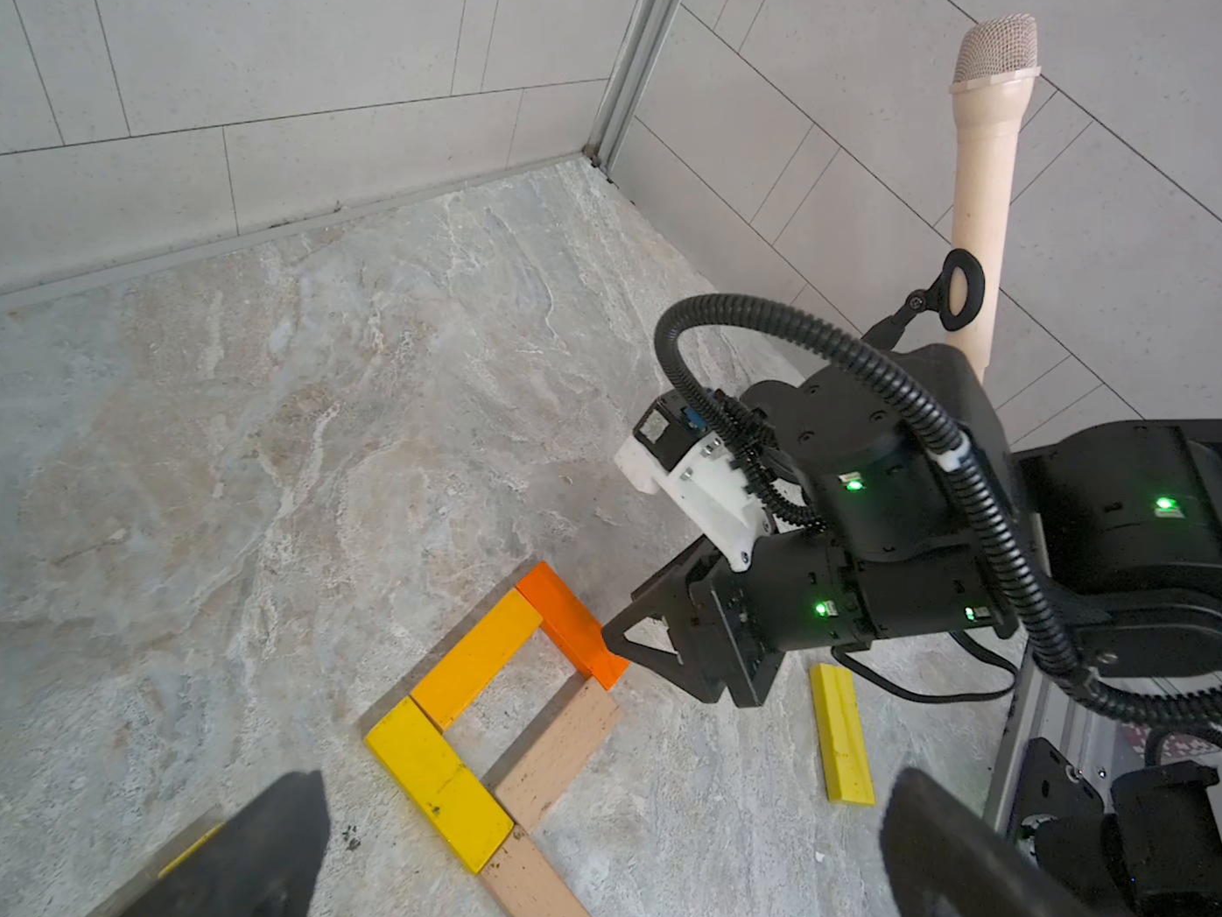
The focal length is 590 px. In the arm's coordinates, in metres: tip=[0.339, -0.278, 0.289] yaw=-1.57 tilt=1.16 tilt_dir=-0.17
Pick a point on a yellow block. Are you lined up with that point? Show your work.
Yellow block: pixel (410, 745)
Going straight down, the gripper lands at: (408, 891)
Error right in the picture ~ -0.012 m
Error up in the picture ~ 0.061 m
Picture right, in the arm's axes = (cos(yaw), sin(yaw)) = (cos(-1.57), sin(-1.57)) = (0.001, -1.000)
Picture up, in the arm's axes = (-sin(yaw), cos(yaw)) = (1.000, 0.001)
Move = error right * picture right + error up * picture up = -0.012 * (0.001, -1.000) + 0.061 * (1.000, 0.001) = (0.061, 0.012) m
Goal = tip + move = (0.339, -0.278) + (0.061, 0.012) = (0.400, -0.266) m
Distance to move = sqrt(0.061**2 + 0.012**2) = 0.062 m
Lined up (within 0.02 m)? 0.062 >= 0.02, so no
